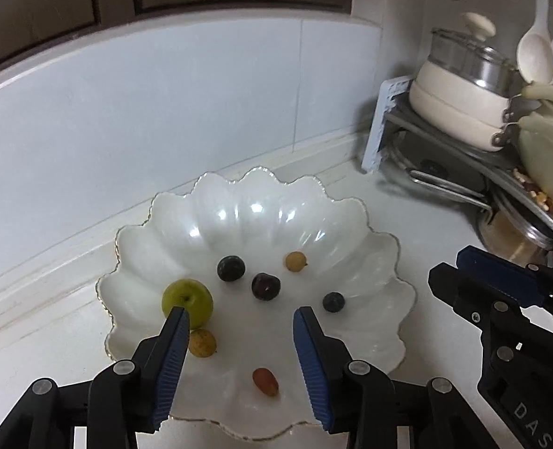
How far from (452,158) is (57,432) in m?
0.622

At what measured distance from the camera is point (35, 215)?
215 millimetres

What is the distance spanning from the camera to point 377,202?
43.4 cm

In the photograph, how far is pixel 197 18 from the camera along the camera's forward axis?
0.233m

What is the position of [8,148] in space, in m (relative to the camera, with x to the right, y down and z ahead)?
(-0.229, -0.073, 0.163)

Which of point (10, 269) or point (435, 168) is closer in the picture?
point (10, 269)

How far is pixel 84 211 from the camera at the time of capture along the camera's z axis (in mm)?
258

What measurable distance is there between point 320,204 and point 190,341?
0.206m

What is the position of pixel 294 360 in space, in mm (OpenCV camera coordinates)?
(20, 126, 247)

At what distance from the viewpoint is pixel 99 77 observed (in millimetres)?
192

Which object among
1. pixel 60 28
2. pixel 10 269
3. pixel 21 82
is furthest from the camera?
pixel 10 269

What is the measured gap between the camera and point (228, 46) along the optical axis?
0.256m

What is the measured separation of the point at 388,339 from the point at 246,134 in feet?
0.918

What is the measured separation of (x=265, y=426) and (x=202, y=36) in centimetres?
33.5

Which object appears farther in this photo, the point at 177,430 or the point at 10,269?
the point at 10,269

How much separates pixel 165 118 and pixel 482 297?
11.58 inches

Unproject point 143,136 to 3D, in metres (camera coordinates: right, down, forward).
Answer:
(-0.132, -0.090, 0.259)

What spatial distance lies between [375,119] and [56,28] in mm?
426

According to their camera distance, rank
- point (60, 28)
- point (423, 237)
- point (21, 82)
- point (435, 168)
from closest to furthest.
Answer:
point (21, 82)
point (60, 28)
point (423, 237)
point (435, 168)

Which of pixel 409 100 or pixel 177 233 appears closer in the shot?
pixel 177 233

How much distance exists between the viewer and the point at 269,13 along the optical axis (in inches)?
10.90

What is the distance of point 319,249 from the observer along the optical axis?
32.7 centimetres

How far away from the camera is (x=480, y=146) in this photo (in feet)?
1.039
